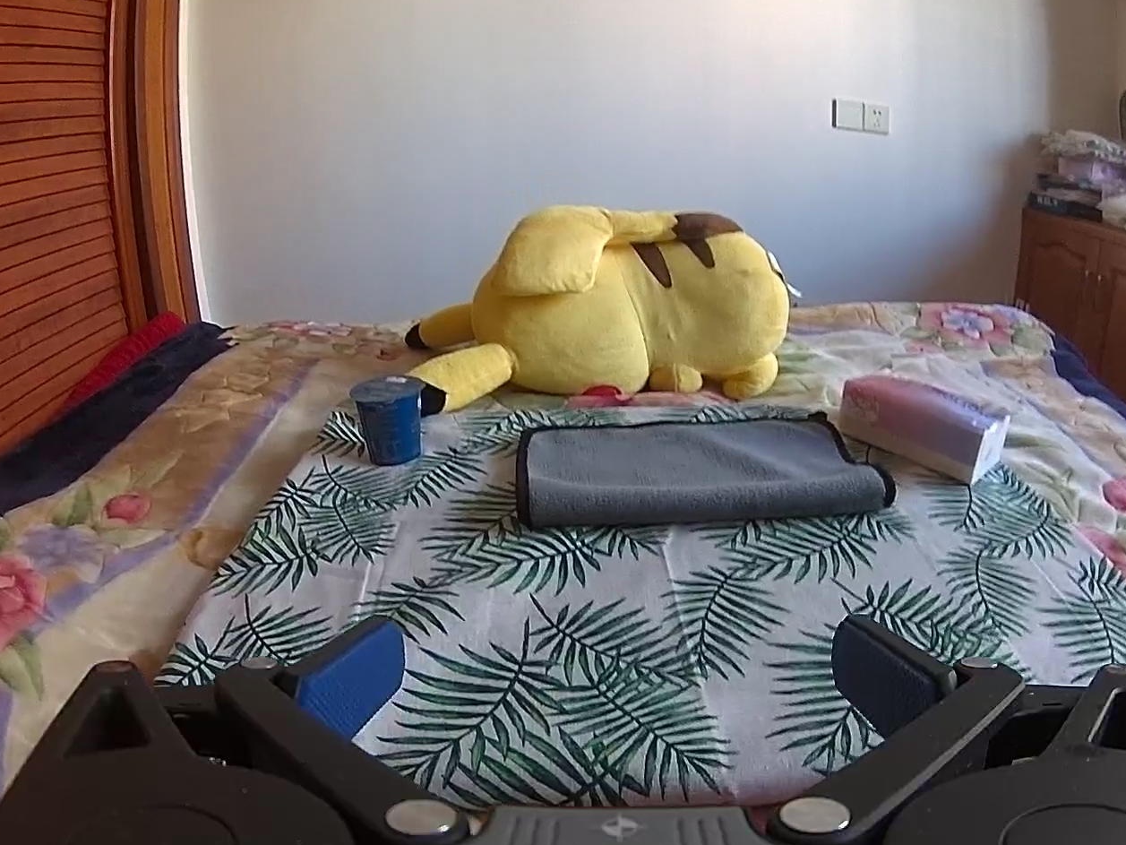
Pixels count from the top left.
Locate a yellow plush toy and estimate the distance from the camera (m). (623, 302), 0.74 meters
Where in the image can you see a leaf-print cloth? (616, 607)
